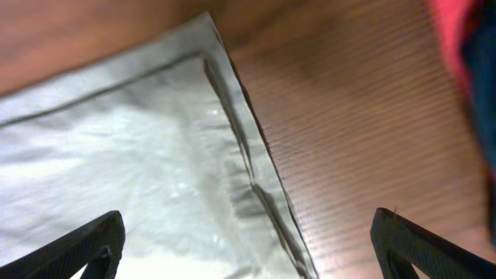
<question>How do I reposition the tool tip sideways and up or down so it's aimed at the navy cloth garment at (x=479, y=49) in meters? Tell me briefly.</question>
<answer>Just 0.114 metres to the right and 0.060 metres up.</answer>
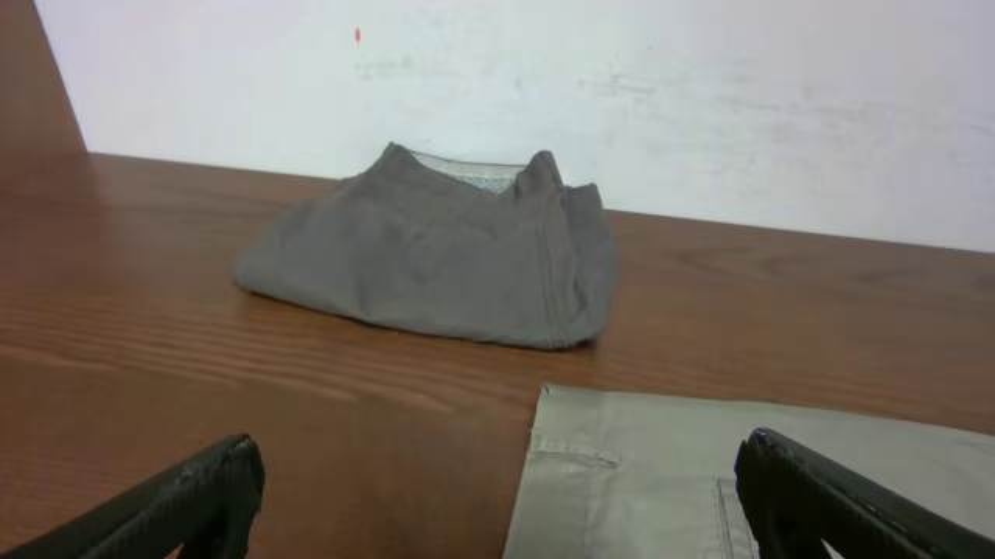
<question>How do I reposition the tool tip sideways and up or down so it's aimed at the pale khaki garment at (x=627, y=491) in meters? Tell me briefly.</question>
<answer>Just 0.071 metres to the right and 0.159 metres down.</answer>
